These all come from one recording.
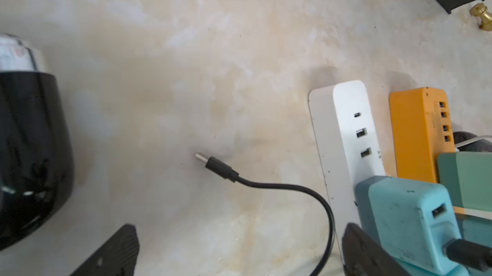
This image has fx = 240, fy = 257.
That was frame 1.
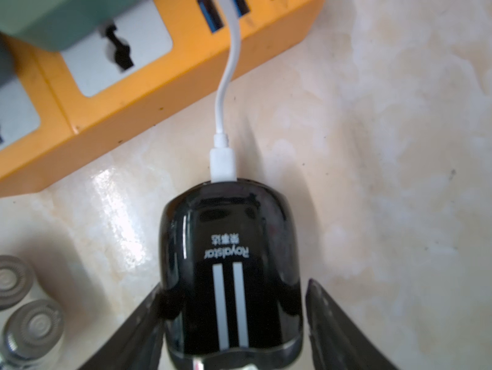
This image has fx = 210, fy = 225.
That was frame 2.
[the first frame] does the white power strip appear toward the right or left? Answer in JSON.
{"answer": "right"}
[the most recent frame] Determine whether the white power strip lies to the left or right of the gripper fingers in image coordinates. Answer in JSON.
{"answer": "left"}
